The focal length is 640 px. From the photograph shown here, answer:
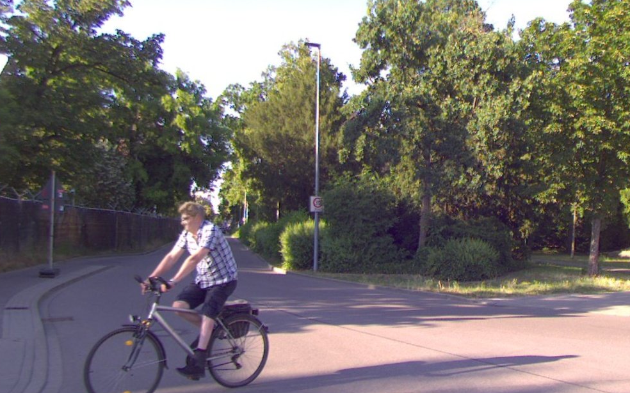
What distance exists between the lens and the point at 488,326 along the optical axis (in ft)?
34.5

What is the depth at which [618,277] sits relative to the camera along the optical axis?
21.7 meters

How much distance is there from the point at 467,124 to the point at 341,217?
20.0ft

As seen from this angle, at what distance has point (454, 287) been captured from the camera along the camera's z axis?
17818mm

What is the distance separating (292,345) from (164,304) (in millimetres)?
3012

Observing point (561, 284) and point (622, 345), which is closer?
point (622, 345)

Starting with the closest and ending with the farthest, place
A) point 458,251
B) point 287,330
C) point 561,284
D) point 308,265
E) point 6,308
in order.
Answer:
point 287,330 → point 6,308 → point 561,284 → point 458,251 → point 308,265

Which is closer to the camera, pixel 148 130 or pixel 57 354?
pixel 57 354

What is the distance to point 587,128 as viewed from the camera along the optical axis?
859 inches

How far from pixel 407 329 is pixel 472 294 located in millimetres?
6945

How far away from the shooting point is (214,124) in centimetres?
6278

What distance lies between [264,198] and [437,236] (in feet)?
62.9

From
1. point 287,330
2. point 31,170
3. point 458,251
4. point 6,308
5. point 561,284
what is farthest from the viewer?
point 31,170

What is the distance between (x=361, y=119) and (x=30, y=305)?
11896 mm

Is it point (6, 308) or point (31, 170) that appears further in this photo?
point (31, 170)

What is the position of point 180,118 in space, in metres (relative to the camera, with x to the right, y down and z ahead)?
(-11.39, -6.47, 58.12)

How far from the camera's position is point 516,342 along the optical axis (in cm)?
872

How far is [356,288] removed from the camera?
60.2ft

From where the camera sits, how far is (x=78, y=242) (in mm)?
32745

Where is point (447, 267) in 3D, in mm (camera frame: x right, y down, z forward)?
(4420, 2264, 20710)

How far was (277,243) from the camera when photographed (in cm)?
3071

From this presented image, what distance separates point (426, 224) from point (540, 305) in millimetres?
9062

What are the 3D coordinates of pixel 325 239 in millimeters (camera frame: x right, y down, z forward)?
(447, 1589, 24638)
